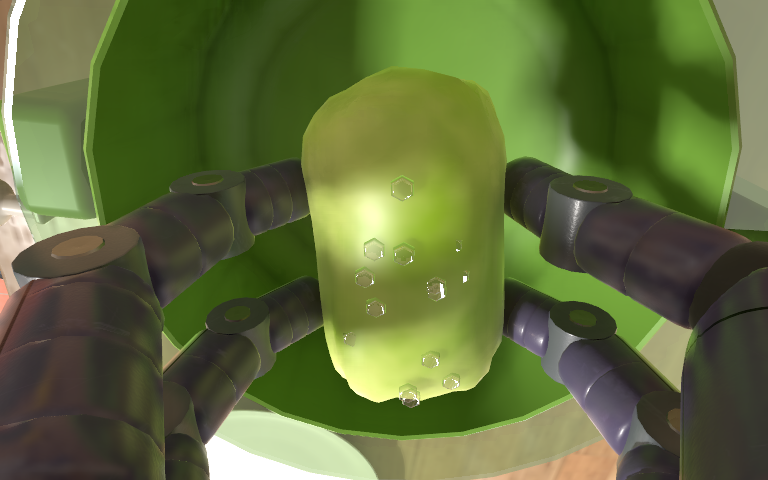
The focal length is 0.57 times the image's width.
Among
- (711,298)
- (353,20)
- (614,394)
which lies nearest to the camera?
(711,298)

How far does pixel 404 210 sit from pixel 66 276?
0.225ft

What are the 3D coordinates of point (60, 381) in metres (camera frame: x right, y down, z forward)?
(-0.038, 0.017, 0.053)

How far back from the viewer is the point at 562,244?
0.112m

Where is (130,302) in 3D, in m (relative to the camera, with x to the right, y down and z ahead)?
(-0.042, 0.010, 0.074)

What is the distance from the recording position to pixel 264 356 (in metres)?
0.142

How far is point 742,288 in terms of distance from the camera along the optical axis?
7.1cm

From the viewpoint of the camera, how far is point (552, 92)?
9.07 inches

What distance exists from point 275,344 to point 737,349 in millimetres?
119

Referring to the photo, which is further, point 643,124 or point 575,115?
point 575,115

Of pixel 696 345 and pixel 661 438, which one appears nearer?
pixel 696 345

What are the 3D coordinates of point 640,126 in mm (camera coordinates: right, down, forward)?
(112, -49, 196)

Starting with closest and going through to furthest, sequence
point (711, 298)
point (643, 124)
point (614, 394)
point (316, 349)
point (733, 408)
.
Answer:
point (733, 408)
point (711, 298)
point (614, 394)
point (643, 124)
point (316, 349)

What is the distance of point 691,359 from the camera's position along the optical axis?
0.067 metres

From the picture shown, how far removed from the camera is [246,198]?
122mm

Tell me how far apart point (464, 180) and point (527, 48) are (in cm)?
14.9

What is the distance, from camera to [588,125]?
0.227 m

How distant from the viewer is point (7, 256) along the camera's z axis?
303mm

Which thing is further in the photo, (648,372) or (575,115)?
(575,115)

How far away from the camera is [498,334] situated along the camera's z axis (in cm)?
14.5

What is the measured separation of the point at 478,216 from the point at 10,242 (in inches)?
12.92

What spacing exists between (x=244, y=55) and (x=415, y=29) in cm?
8.5

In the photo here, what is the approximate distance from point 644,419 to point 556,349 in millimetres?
36
